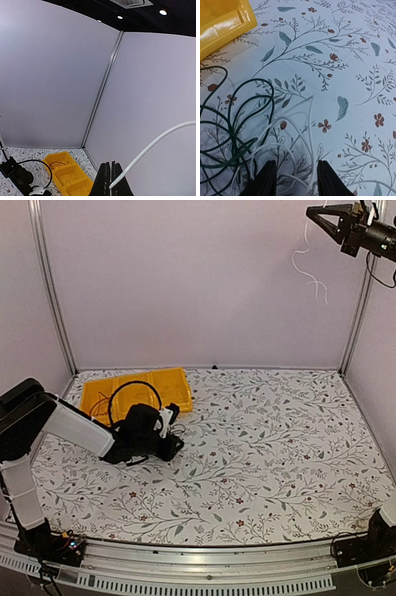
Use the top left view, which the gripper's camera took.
In this picture, how far from the camera is pixel (188,146)?
Answer:
approximately 16.9 inches
How much extra depth does pixel (109,5) have over pixel (8,32)?
Answer:
approximately 81.2 inches
i need the depth for pixel (38,134)
Answer:
approximately 36.3 inches
Determine whether pixel (60,181) is positioned farther from the camera than pixel (88,129). Answer yes or no.
Answer:
no
how about pixel (120,99), is it farther than 50 inches from the camera
Answer yes or no.
Answer:
no
